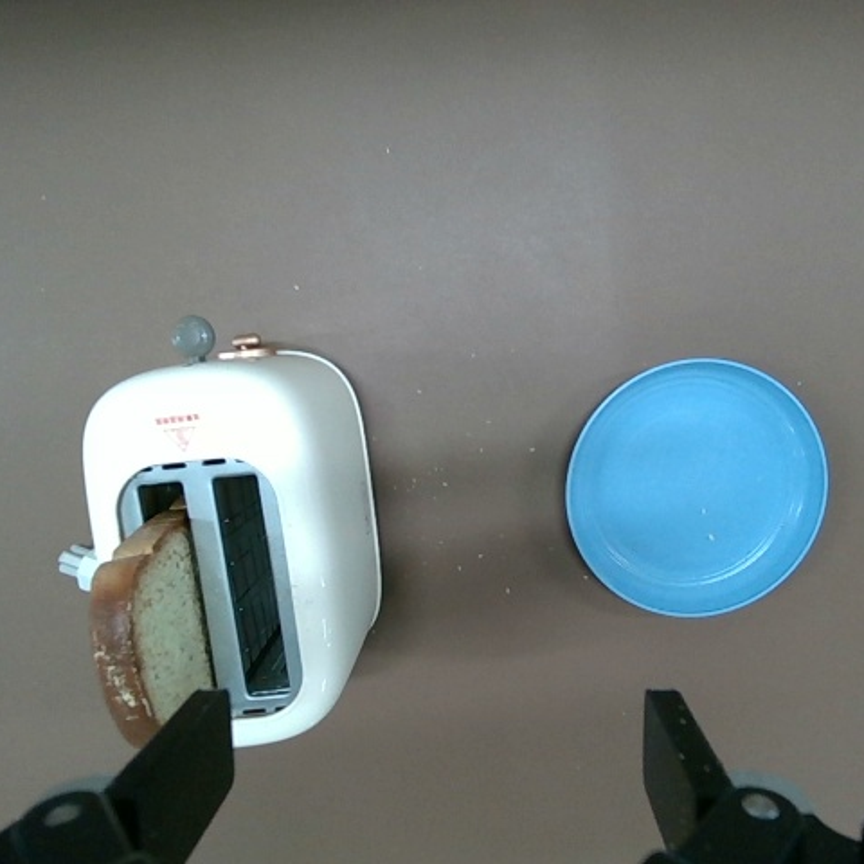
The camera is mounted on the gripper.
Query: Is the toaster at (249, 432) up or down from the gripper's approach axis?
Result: up
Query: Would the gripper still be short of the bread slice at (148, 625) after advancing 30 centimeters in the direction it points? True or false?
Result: false
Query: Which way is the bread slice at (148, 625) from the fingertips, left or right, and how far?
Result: 15.2 centimeters to the left
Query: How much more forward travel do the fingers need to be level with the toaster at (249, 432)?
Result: about 21.3 centimeters
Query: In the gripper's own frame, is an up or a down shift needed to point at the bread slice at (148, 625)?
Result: down
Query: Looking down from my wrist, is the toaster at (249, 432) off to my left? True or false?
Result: true
